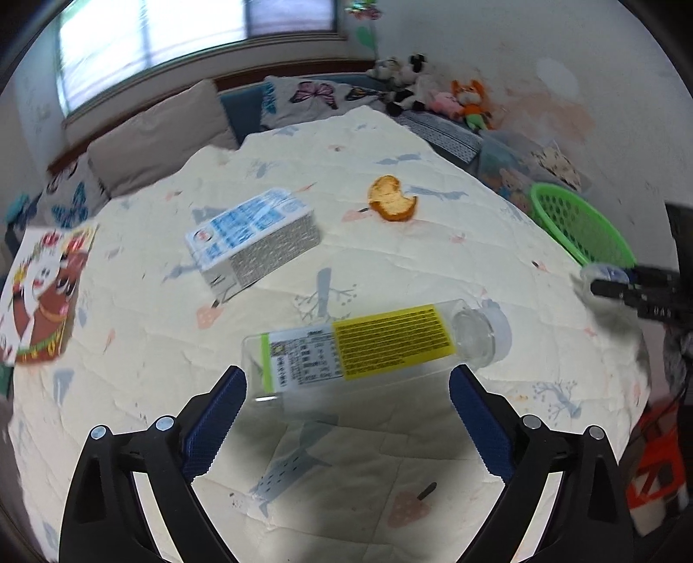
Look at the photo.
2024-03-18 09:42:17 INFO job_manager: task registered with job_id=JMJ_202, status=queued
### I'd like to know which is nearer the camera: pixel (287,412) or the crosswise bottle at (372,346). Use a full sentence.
Of pixel (287,412) and the crosswise bottle at (372,346), the camera is closer to the crosswise bottle at (372,346).

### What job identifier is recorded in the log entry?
The job identifier recorded in the log entry is JMJ_202.

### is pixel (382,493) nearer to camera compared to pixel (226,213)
yes

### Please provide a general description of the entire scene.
The photo shows an indoor room with a table covered by a pale, patterned cloth, on which several items rest, including a container lying on its side. Cushions and a window are visible in the background, along with a collection of soft toys. Black gripper fingers appear at the bottom of the view, and part of another dark gripper is visible at the right edge.

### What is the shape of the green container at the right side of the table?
Round

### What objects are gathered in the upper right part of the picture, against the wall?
Stuffed toys

